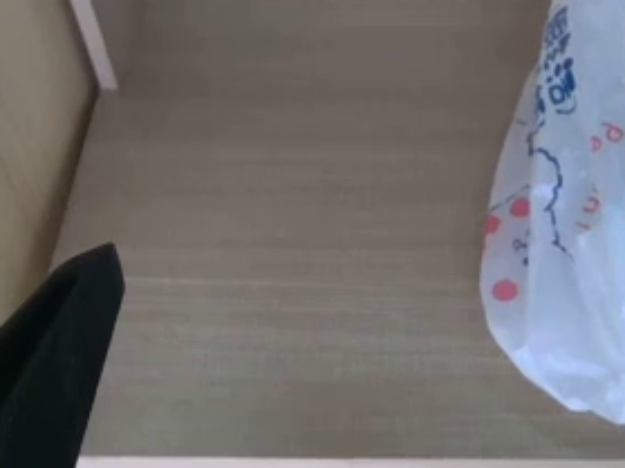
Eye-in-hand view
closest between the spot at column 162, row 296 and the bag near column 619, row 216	bag near column 619, row 216
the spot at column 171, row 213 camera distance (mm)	564
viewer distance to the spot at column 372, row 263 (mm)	534
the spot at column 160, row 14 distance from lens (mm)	713
